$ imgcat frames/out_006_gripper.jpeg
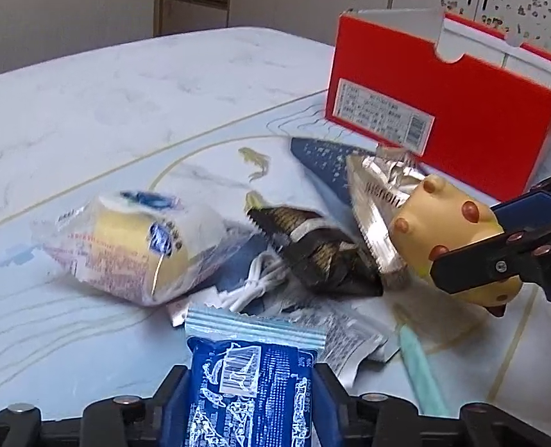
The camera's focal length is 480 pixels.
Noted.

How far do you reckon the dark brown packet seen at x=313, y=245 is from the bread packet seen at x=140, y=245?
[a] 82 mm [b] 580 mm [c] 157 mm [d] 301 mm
a
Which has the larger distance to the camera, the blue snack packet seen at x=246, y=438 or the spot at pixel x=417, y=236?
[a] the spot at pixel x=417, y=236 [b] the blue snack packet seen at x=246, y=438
a
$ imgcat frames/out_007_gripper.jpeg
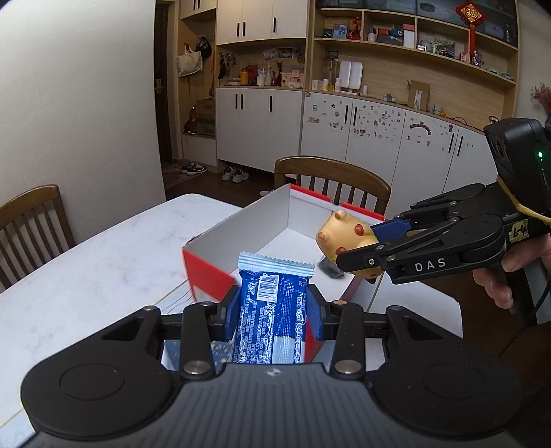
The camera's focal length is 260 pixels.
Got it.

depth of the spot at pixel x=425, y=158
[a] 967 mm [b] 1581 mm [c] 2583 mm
b
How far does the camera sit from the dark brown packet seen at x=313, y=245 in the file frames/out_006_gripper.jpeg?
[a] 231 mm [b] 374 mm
a
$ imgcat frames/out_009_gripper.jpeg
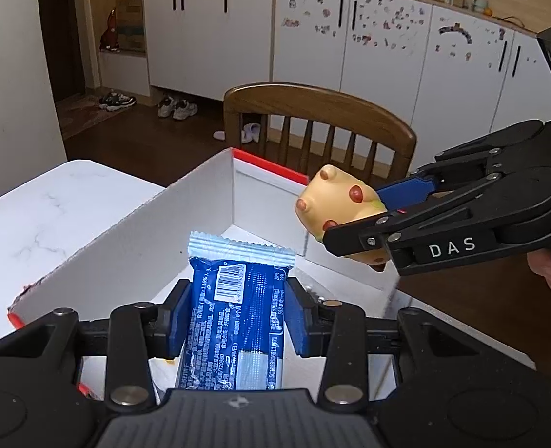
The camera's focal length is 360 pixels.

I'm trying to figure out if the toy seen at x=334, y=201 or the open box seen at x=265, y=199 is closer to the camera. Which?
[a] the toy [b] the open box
a
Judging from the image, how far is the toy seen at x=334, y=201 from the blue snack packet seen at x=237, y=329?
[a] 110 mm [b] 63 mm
a
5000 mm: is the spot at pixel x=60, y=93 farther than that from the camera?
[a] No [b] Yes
a
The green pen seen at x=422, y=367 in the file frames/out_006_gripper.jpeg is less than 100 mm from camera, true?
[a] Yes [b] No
b
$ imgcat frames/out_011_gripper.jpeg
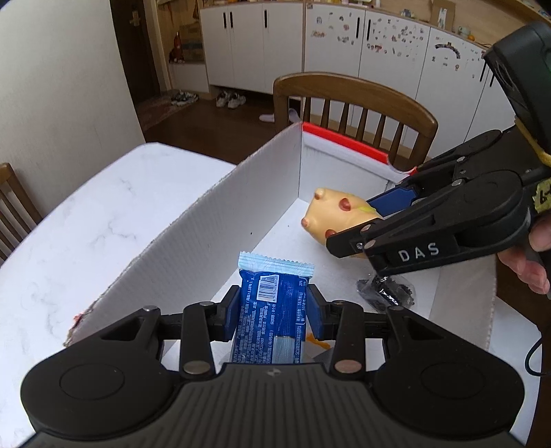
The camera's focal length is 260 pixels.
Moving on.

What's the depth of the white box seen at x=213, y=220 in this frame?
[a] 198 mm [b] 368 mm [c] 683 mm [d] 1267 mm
a
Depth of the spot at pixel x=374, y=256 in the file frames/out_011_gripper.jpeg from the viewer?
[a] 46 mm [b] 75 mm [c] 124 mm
c
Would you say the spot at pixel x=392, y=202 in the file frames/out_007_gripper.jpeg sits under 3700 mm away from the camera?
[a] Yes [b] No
a
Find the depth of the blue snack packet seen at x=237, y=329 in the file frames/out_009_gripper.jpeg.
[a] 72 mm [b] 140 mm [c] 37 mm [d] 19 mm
b
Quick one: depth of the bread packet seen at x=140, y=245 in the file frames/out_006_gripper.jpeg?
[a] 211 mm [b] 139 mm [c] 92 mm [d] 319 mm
a
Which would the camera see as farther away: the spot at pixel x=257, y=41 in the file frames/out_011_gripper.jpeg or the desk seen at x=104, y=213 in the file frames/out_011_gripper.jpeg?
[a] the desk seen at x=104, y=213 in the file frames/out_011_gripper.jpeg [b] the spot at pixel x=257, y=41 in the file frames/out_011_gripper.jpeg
b
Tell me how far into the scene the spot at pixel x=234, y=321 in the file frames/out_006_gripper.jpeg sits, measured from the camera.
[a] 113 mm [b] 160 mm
b
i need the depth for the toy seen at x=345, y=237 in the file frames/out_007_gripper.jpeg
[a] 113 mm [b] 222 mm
b
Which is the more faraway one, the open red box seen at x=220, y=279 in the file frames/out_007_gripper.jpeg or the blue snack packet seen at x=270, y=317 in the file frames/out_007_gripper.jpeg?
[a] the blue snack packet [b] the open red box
b
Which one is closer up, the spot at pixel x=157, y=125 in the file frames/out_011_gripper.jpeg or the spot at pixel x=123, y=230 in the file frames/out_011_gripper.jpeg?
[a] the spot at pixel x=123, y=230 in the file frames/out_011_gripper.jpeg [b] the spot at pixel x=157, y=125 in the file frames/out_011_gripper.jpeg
a
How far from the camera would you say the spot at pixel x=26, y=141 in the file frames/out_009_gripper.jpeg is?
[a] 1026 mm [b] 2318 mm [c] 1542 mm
a
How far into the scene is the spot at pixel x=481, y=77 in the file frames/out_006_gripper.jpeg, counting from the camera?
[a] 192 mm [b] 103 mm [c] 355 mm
c
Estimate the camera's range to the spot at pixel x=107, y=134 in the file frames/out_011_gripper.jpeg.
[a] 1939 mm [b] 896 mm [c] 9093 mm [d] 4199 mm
b
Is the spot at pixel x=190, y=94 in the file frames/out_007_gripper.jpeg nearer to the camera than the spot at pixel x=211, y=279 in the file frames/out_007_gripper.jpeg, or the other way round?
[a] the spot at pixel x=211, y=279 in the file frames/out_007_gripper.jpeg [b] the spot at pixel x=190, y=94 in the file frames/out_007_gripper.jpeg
a
